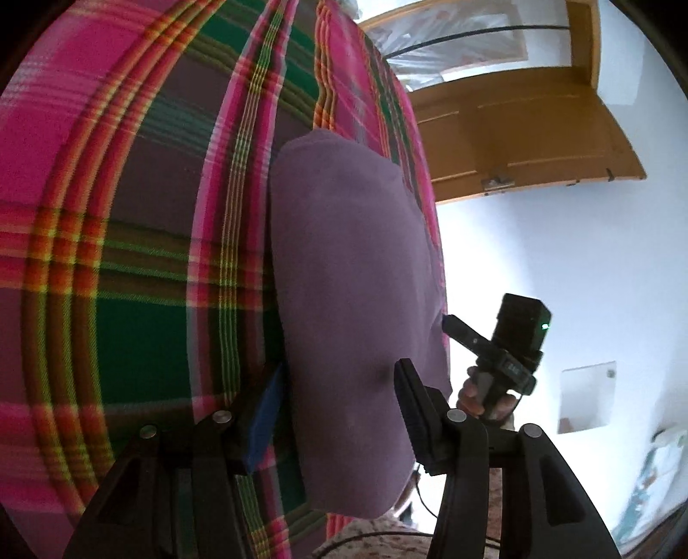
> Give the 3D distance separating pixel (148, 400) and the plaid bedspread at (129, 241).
Taking depth into account, pixel (148, 400) and the plaid bedspread at (129, 241) are 5.8 cm apart.
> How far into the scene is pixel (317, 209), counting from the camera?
Pixel (317, 209) sits 12.1 cm from the camera.
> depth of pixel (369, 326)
The camera is separated from pixel (369, 326) by 12.5 cm.
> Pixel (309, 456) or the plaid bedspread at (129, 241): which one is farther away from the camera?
Comparing the plaid bedspread at (129, 241) and pixel (309, 456), the more distant object is pixel (309, 456).
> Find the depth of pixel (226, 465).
Relative to the camera, pixel (226, 465) sits at a depth of 5.7 cm.
